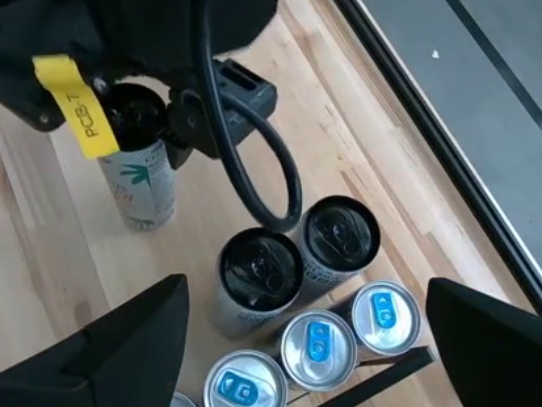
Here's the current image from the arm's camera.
Moving forward 5 centimeters along where it's aimed, does the hand stay short of the can near x=246, y=390?
Answer:
Yes.
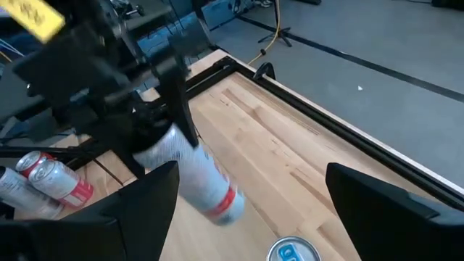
Moving forward 30 centimeters along where it's aimed, does the hand stay short of the white can near x=208, y=191?
Answer:
No.
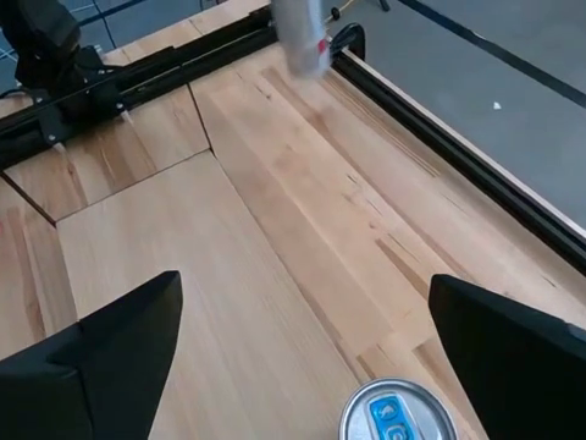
Moving forward 17 centimeters along where it's aimed, does the hand stay short of the white can near x=299, y=25?
Answer:
Yes.
